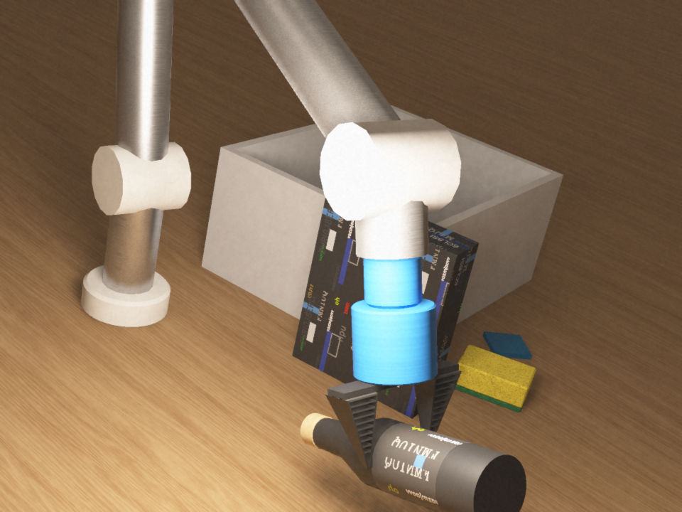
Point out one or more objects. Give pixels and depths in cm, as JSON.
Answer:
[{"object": "bottle", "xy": [426, 466], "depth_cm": 83.7}, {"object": "sponge", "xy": [494, 378], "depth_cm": 124.1}]

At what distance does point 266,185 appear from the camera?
51.92 inches

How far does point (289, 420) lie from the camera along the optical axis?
1139 mm

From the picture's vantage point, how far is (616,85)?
111.41 inches

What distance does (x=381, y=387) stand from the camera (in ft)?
2.85

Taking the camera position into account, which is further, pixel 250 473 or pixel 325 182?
pixel 250 473

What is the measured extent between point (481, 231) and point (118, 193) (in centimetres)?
46.2

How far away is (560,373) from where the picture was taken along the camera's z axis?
135.1cm

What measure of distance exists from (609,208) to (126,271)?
1036 millimetres

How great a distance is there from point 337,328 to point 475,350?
185 millimetres

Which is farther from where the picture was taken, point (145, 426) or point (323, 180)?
point (145, 426)

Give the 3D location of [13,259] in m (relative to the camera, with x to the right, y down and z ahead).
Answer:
(-0.408, 0.004, 1.334)

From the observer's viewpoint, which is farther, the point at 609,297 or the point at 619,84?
the point at 619,84

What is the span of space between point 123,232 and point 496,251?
505mm

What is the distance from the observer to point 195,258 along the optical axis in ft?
4.71

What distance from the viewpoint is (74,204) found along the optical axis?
4.959 feet

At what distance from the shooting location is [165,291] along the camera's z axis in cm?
126.4

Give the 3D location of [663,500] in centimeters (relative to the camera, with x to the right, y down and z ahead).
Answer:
(34.6, 26.1, 114.5)
